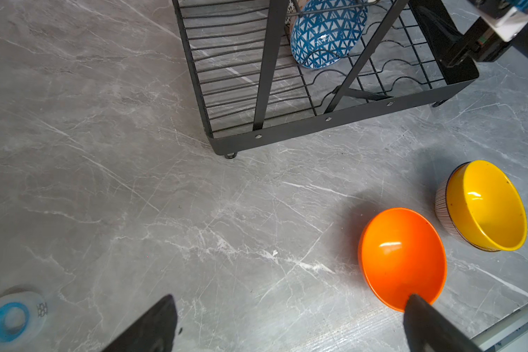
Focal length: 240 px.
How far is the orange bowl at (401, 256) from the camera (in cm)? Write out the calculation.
Physical size ≈ 10.8 cm
Edges: (361, 270), (443, 246)
Size in the image = √((443 − 361)² + (270 − 246)²) = 85 px
Depth = focal length × physical size ÷ size in the image = 240 × 10.8 ÷ 85 = 30.5 cm
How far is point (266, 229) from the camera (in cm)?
31.6
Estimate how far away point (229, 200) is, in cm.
31.7
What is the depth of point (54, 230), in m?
0.274
